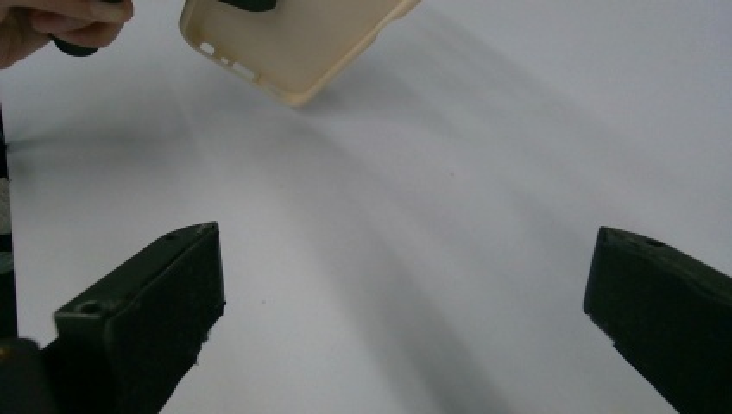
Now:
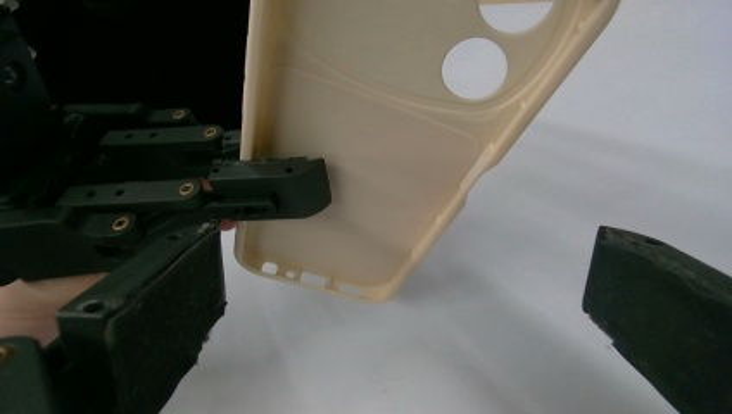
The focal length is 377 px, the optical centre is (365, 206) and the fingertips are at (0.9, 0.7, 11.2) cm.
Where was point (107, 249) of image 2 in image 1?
out of view
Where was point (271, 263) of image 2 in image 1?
[210, 44]
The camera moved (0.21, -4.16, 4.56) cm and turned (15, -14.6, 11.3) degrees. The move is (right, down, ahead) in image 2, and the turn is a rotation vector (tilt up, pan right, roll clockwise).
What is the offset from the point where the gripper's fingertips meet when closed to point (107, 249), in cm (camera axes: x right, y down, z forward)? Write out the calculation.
In image 1: out of view, so can't triangulate
Depth ≈ 12.4 cm
Right of the camera = (x − centre x) × depth / focal length = (107 − 365) × 12.4 / 377 = -8.5 cm
Down from the camera = (y − centre y) × depth / focal length = (249 − 206) × 12.4 / 377 = 1.4 cm
Offset = (right, down, depth) − fingertips = (-8.5, 1.4, 12.4) − (0.9, 0.7, 11.2) = (-9.4, 0.7, 1.2) cm
Between the fingers? no
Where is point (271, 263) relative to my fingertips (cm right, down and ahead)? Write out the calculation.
In image 1: (210, 44)
Lens distortion: small
Corrected for the turn = (210, 44) rotated by (-15, 14.6, -11.3) degrees = (304, 178)
Shift in y = 178 − 263 = -85 px
Pixels from centre = 178 − 206 = -28 px
Depth = (focal length × move down − pixels from centre × move ahead) / shift = (377 × (-4.16) − (-28) × 4.56) / (-85) = (-1568.32 − (-127.68)) / (-85) = -1440.64 / (-85) = 16.9 cm
Right of the camera = (x − centre x) × depth / focal length = (271 − 365) × 16.9 / 377 = -4.2 cm
Down from the camera = (y − centre y) × depth / focal length = (263 − 206) × 16.9 / 377 = 2.6 cm
Offset = (right, down, depth) − fingertips = (-4.2, 2.6, 16.9) − (0.9, 0.7, 11.2) = (-5.1, 1.9, 5.7) cm
Between the fingers? no
